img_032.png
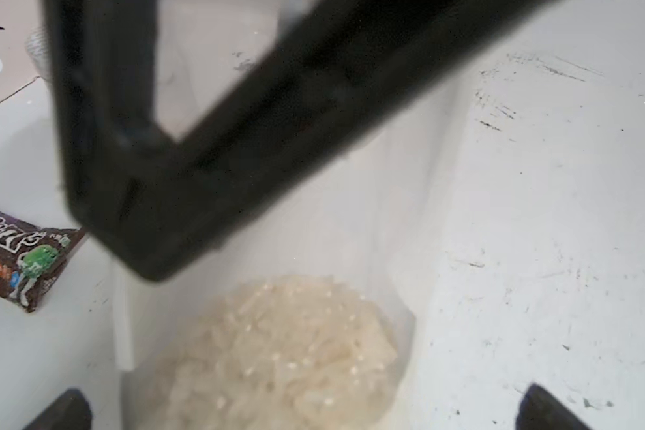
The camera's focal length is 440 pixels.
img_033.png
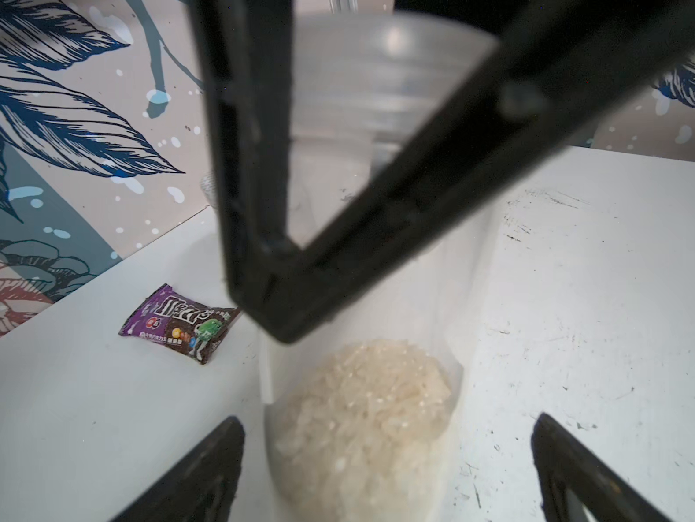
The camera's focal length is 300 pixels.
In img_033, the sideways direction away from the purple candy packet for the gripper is right.
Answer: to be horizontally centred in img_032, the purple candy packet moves right.
